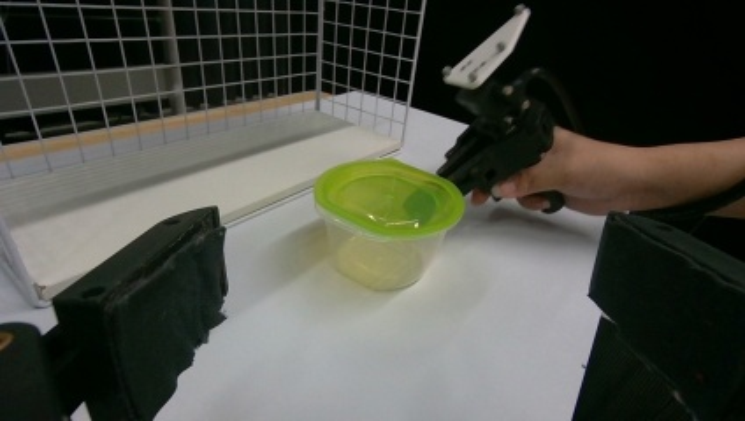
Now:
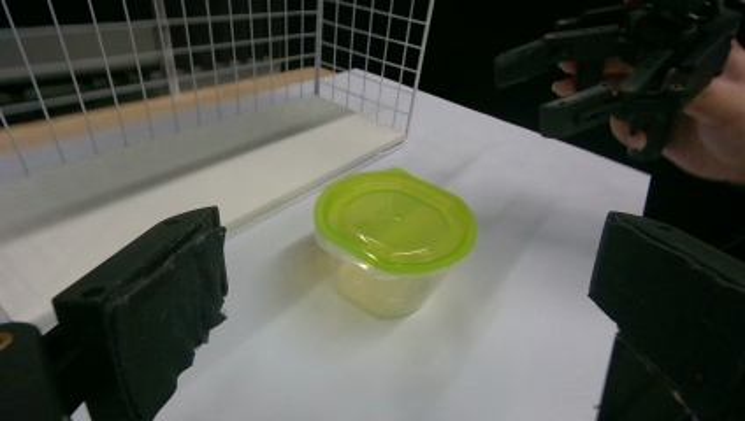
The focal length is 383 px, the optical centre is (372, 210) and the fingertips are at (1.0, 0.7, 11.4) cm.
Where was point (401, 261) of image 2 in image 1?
[395, 227]
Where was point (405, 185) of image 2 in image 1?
[398, 172]
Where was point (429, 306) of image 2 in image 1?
[424, 281]
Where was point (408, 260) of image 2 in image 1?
[401, 227]
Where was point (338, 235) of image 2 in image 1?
[336, 207]
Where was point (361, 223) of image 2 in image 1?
[357, 200]
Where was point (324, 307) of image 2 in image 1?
[323, 283]
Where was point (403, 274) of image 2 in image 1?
[396, 237]
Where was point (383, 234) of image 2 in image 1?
[378, 208]
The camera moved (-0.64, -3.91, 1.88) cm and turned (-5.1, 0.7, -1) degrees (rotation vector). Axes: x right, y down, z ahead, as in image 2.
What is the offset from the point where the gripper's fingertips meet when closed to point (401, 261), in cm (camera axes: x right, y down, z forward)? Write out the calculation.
In image 1: (395, 227)
Lens distortion: small
Corrected for the turn = (395, 227) rotated by (5.1, -0.7, 1) degrees = (390, 193)
Disparity in y = 193 - 261 = -68 px
Pixels from centre = 193 - 210 = -17 px
Depth = (focal length × move down - pixels from centre × move ahead) / disparity = (383 × (-3.91) - (-17) × 1.88) / (-68) = (-1497.53 - (-31.96)) / (-68) = -1465.57 / (-68) = 21.6 cm
Right of the camera = (x - centre x) × depth / focal length = (401 - 372) × 21.6 / 383 = 1.6 cm
Down from the camera = (y - centre y) × depth / focal length = (261 - 210) × 21.6 / 383 = 2.9 cm
From the fingertips = (right, down, depth) - fingertips = (1.6, 2.9, 21.6) - (1.0, 0.7, 11.4) = (0.6, 2.2, 10.2) cm
Would the fingertips close on that exact spot? no
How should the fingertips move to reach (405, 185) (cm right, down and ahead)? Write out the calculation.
In image 1: (398, 172)
Lens distortion: small
Corrected for the turn = (398, 172) rotated by (5.1, -0.7, 1) degrees = (395, 138)
Disparity in y = 138 - 185 = -47 px
Pixels from centre = 138 - 210 = -72 px
Depth = (focal length × move down - pixels from centre × move ahead) / disparity = (383 × (-3.91) - (-72) × 1.88) / (-47) = (-1497.53 - (-135.36)) / (-47) = -1362.17 / (-47) = 29.0 cm
Right of the camera = (x - centre x) × depth / focal length = (405 - 372) × 29.0 / 383 = 2.5 cm
Down from the camera = (y - centre y) × depth / focal length = (185 - 210) × 29.0 / 383 = -1.9 cm
From the fingertips = (right, down, depth) - fingertips = (2.5, -1.9, 29.0) - (1.0, 0.7, 11.4) = (1.5, -2.6, 17.6) cm
Would the fingertips close on that exact spot? no
